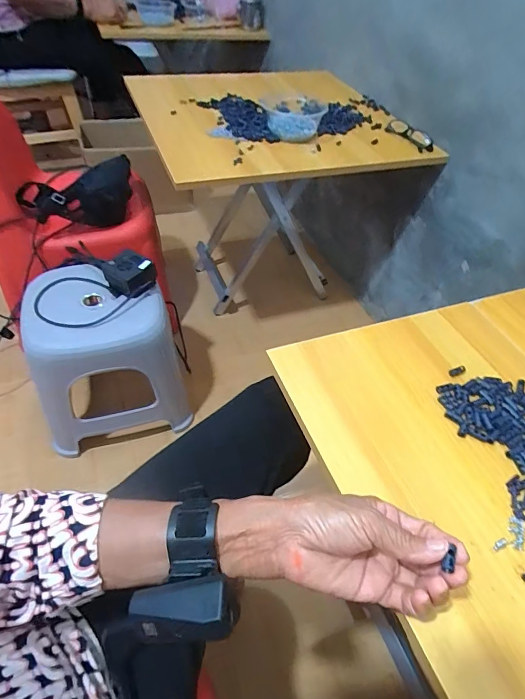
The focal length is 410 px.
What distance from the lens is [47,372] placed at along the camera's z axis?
73.6 cm

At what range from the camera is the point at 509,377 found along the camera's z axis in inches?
18.03

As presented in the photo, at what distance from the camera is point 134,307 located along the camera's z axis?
0.782 metres

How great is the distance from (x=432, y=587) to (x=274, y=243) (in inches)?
44.71

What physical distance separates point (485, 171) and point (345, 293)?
0.516 meters

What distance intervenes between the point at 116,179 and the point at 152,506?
0.830 metres

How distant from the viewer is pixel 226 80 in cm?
117.5

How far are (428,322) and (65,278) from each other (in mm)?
692

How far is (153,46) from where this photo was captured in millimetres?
1926

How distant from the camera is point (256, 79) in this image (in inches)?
48.61

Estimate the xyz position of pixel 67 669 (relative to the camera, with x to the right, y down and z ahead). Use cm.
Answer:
(-15.0, 24.7, 30.2)

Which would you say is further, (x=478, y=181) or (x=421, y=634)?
(x=478, y=181)

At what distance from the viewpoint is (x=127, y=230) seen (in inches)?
37.32

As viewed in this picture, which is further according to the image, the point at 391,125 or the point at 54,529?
the point at 391,125

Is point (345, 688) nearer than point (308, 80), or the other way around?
point (345, 688)

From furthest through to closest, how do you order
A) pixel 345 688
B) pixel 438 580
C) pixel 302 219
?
pixel 302 219
pixel 345 688
pixel 438 580

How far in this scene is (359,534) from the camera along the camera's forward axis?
0.882 feet

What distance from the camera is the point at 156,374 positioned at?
0.809m

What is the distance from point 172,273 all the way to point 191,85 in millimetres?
520

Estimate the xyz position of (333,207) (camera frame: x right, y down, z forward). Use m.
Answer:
(0.196, -0.394, 1.150)

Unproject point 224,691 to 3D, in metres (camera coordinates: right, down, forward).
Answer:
(-0.063, 0.569, 0.650)

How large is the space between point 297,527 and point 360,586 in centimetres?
6.1

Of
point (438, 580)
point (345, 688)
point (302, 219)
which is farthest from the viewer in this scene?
point (302, 219)
